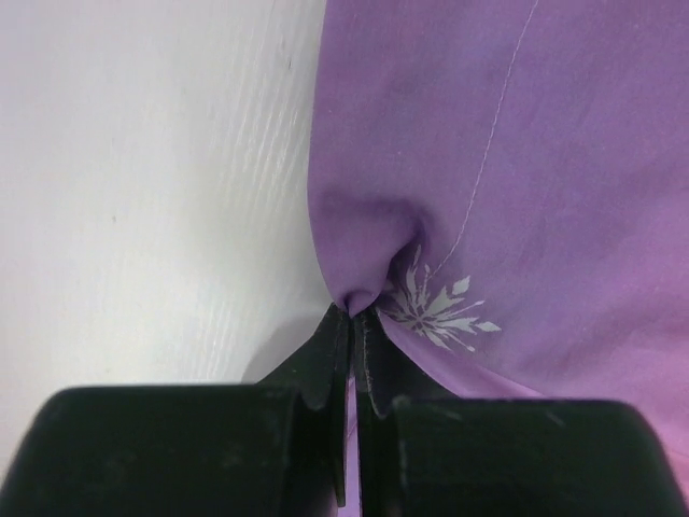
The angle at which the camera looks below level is 57°.
